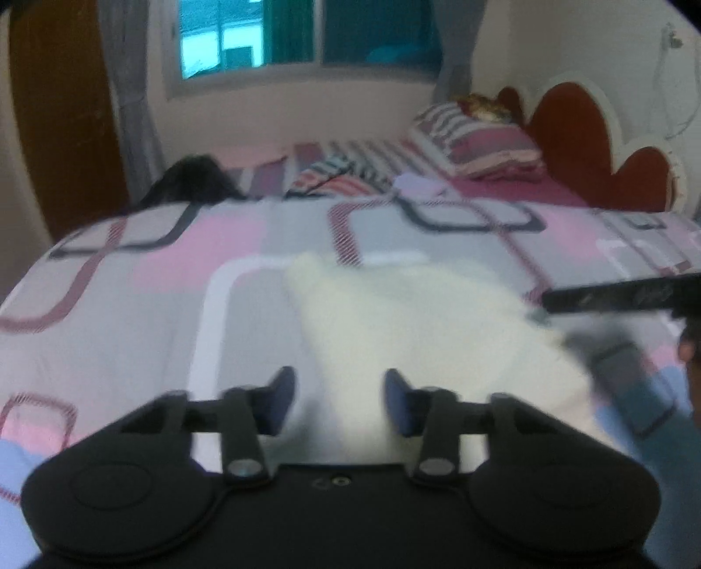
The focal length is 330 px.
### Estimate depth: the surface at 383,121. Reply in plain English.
Approximately 1.75 metres.

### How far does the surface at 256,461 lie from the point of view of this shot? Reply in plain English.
0.06 metres or so.

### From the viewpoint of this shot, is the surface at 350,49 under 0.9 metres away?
no

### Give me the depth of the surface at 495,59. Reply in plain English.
The depth is 1.52 metres.

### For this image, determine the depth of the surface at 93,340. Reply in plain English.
It's about 0.25 metres away.

